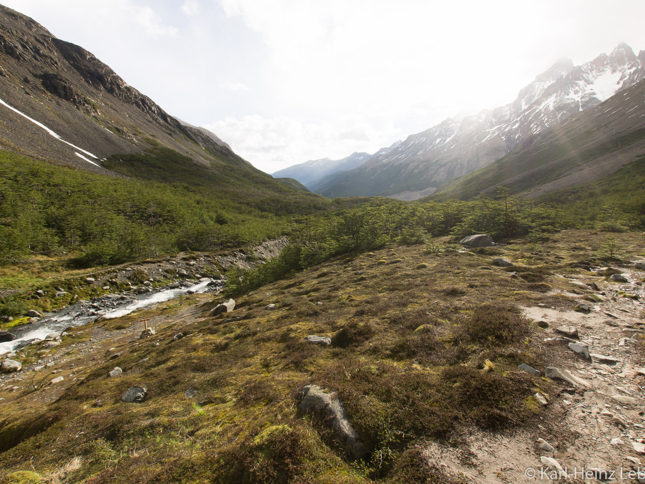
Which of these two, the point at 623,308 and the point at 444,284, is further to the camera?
the point at 444,284

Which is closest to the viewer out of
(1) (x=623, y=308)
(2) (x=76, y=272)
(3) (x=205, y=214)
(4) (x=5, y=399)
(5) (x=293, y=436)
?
(5) (x=293, y=436)

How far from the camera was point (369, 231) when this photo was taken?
34586mm

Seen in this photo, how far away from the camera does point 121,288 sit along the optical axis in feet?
105

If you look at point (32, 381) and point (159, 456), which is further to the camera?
point (32, 381)

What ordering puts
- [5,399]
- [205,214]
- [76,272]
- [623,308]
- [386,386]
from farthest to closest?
[205,214] → [76,272] → [5,399] → [623,308] → [386,386]

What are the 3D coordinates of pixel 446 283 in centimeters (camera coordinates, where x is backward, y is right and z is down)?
(-1362, 701, 235)

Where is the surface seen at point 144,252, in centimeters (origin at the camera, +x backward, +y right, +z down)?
(-4424, -3069, 193)

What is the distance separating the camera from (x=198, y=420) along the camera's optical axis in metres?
6.31

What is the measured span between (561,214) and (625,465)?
4165 cm

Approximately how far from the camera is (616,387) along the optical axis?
485cm

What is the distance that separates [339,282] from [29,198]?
186 feet

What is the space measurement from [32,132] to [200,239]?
7914 cm

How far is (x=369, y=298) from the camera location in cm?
1378

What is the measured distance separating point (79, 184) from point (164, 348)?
66416mm

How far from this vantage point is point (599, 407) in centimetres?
441

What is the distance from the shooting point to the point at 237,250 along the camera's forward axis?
53.9 meters

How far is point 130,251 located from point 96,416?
139 feet

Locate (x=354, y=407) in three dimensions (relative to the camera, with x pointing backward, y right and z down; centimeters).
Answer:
(-516, 70, 348)

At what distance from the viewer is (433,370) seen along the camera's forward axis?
20.3 feet

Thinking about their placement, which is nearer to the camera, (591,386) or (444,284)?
(591,386)

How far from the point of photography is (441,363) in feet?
21.1

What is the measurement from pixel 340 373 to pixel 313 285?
541 inches
